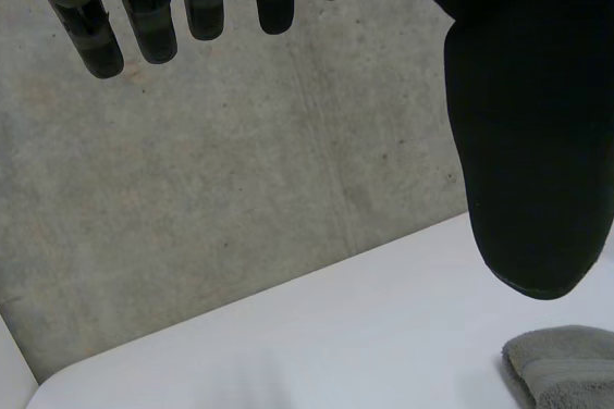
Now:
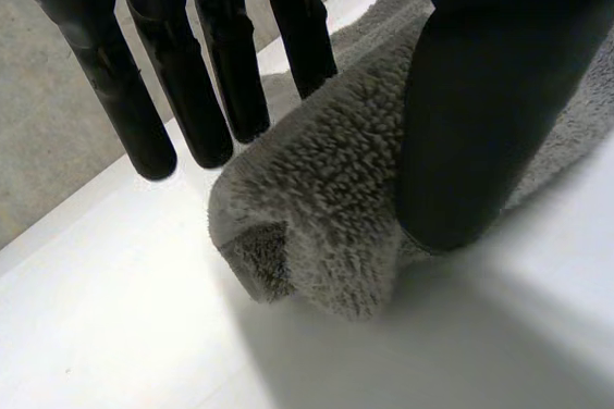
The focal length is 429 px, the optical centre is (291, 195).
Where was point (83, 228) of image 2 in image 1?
[156, 402]
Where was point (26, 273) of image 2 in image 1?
out of view
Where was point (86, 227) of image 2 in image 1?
[159, 403]
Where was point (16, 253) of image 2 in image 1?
[86, 386]
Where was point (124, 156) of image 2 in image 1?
[202, 317]
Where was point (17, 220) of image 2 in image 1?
[93, 343]
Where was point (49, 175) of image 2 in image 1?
[135, 314]
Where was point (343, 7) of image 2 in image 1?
[427, 253]
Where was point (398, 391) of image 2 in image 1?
out of view
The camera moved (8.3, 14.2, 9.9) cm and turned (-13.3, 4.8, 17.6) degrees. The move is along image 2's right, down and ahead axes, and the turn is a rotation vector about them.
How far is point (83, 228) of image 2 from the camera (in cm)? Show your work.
In image 1: (156, 402)
Lens distortion: small
Without the rotation = (156, 402) rotated by (13.3, -4.8, -17.6) degrees = (180, 328)
Disparity in y = 328 − 228 = 100 px
Pixels from centre = 328 − 195 = 133 px
Depth = (focal length × move down − pixels from centre × move ahead) / disparity = (429 × 14.2 − 133 × 9.9) / 100 = (6091.8 − 1316.7) / 100 = 4775.1 / 100 = 47.8 cm
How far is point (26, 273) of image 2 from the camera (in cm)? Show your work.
In image 1: out of view, so can't triangulate
Depth ≈ 45.6 cm
